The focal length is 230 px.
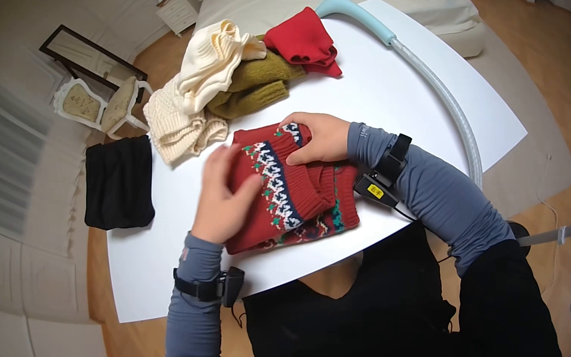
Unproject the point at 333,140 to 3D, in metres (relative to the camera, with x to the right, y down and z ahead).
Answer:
(0.071, -0.055, 0.330)

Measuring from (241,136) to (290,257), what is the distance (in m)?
0.255

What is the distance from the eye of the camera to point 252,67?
46.2 centimetres

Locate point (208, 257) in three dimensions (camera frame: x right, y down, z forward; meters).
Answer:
(-0.109, 0.113, 0.305)

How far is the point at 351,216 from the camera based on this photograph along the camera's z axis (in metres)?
0.338

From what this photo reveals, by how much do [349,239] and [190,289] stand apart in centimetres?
26.2

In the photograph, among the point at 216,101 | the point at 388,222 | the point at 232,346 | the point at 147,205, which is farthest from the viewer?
the point at 232,346

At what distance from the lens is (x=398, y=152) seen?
295 mm

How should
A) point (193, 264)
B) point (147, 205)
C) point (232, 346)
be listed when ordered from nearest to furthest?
point (193, 264) → point (147, 205) → point (232, 346)

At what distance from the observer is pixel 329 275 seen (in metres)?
1.022

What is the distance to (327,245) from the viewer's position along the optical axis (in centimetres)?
37.3

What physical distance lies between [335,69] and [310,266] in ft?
1.341

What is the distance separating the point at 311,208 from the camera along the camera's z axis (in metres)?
0.317

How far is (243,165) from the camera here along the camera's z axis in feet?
1.284

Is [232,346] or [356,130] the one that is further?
[232,346]

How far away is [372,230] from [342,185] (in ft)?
0.308

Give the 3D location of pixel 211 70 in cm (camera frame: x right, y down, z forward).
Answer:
(-15.1, -22.0, 42.0)

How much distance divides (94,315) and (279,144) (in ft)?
10.163

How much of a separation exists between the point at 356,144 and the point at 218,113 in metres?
0.342

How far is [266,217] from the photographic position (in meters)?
0.353

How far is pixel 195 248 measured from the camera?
0.981ft

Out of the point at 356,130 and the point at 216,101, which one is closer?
the point at 356,130
